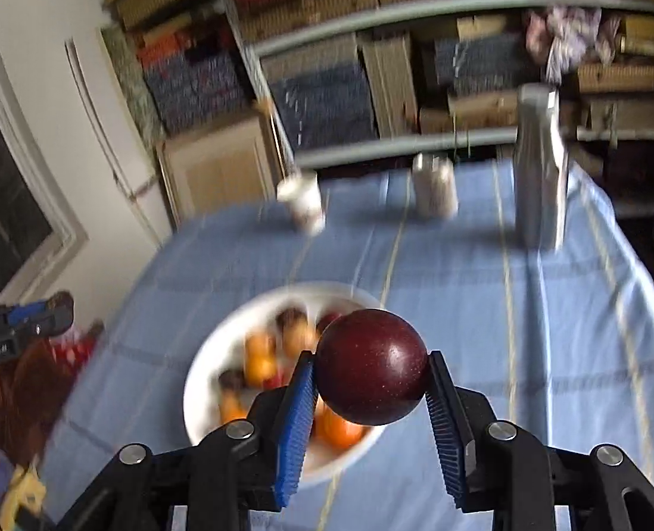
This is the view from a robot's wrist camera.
Along the optical axis, point <355, 241> is offset behind the plum located at <371, 366> by 0.469 m.
A string stretched from point <647, 288> to the plum located at <371, 366> would measure 0.394 m.
From the camera's viewpoint, the farther of point <108, 345> and point <314, 514> is point <108, 345>.
Point <651, 102> is at a depth of 0.823 m.
Point <367, 135> has a depth from the camera of 1.413 m.
Taking point <647, 288> as the reference, point <623, 135> is farther away by 0.645 m.
